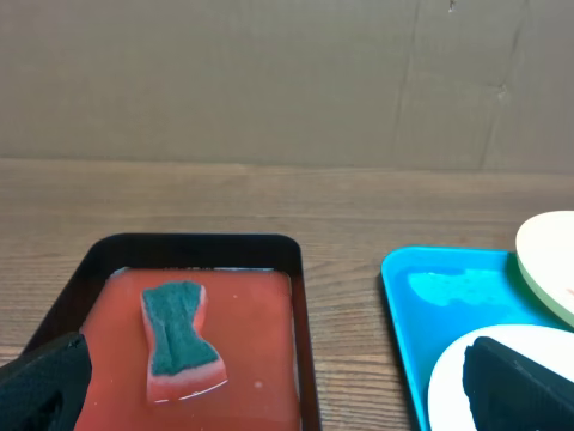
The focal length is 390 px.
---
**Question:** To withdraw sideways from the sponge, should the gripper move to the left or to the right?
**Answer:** right

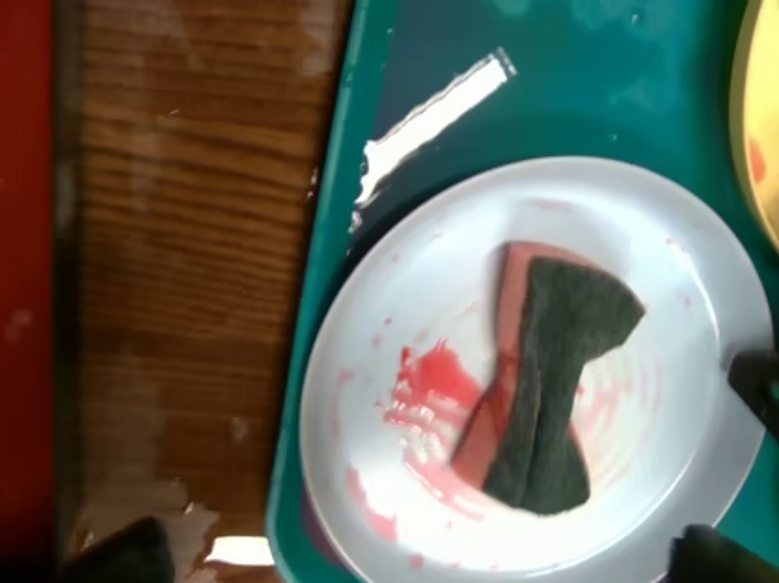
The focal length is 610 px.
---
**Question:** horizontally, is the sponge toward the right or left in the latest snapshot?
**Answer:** right

